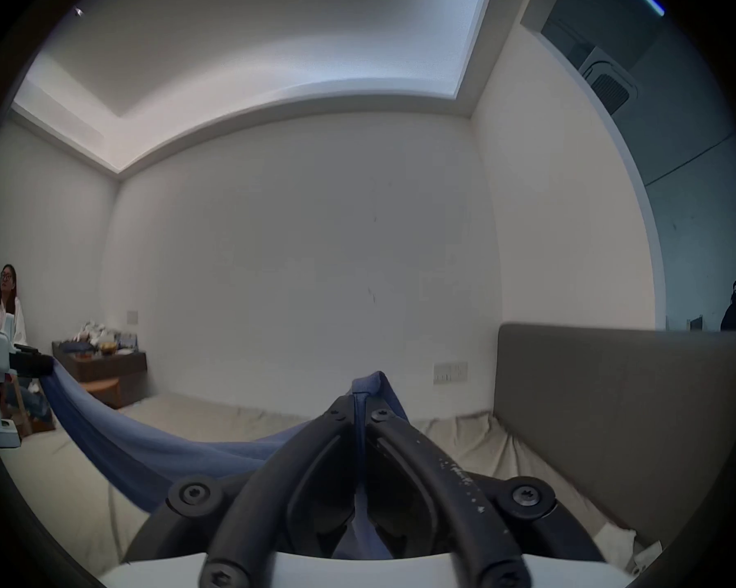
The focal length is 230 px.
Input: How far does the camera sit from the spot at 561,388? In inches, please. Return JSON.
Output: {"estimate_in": 21.3}
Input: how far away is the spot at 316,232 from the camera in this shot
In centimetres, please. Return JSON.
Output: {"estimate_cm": 115.8}
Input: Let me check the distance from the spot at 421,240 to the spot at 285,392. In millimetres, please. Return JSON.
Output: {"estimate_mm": 1051}
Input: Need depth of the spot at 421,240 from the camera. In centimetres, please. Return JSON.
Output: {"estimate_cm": 113.8}
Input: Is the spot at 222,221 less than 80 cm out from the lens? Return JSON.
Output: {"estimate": false}
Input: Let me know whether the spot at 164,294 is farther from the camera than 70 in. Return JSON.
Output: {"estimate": false}
